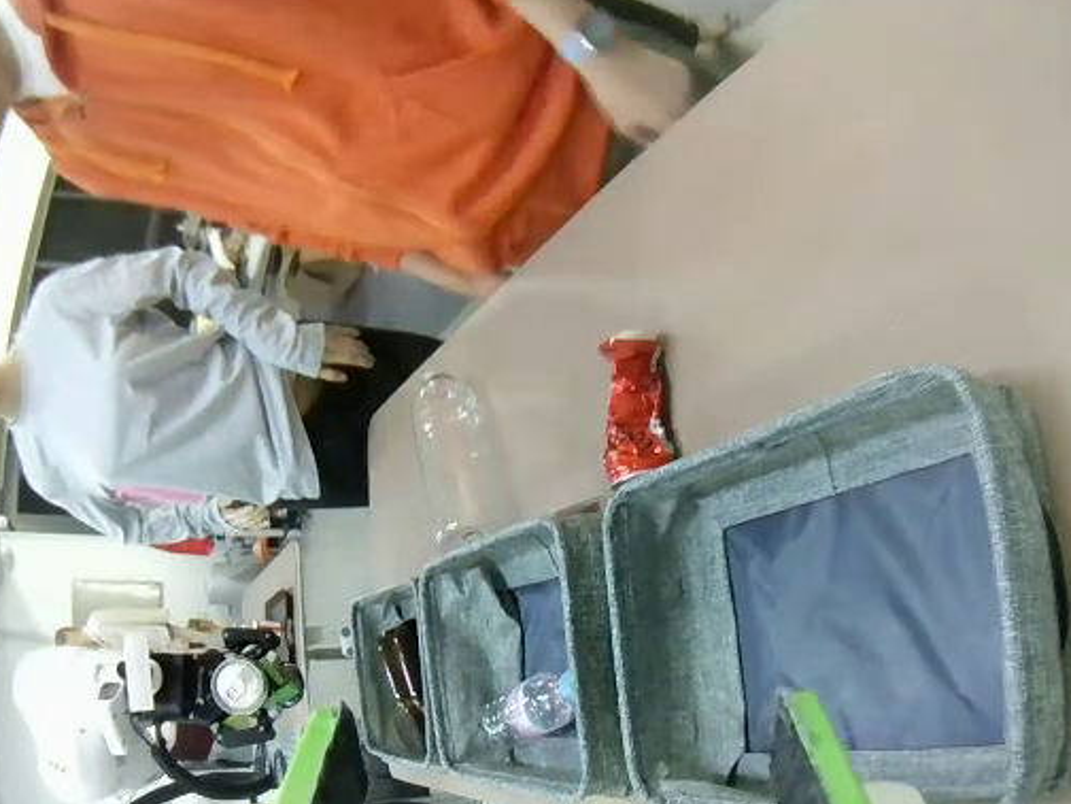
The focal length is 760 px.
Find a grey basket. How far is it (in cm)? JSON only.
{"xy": [912, 424], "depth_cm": 40.0}
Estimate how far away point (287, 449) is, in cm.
119.7
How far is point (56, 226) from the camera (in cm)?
482.1
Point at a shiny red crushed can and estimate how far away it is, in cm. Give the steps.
Location: (638, 434)
Edges: (609, 410), (667, 407)
Size in pixels = √((667 - 609)² + (410 - 407)²) = 58 px
Physical size ≈ 4.7 cm
Distance from the camera = focal length × physical size / size in pixels = 760 × 4.7 / 58 = 61.6 cm
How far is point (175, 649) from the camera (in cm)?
72.1
